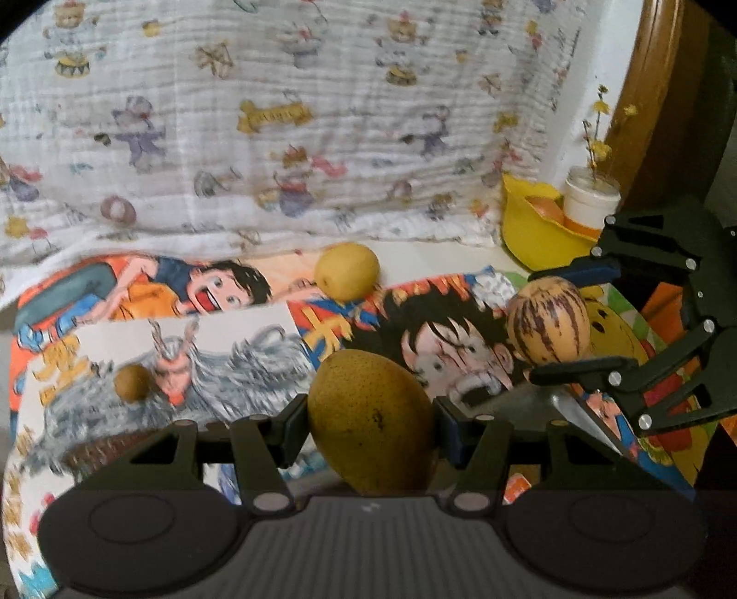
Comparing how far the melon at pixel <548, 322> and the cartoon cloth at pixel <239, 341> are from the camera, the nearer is the melon.
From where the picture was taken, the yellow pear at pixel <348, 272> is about 30.1 cm away.
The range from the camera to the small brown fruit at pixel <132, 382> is 18.6 cm.
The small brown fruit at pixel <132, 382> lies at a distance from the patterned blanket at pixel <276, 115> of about 25.2 cm.
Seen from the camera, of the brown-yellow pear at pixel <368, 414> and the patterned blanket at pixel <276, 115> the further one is the patterned blanket.
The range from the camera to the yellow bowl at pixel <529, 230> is 41.2 cm.
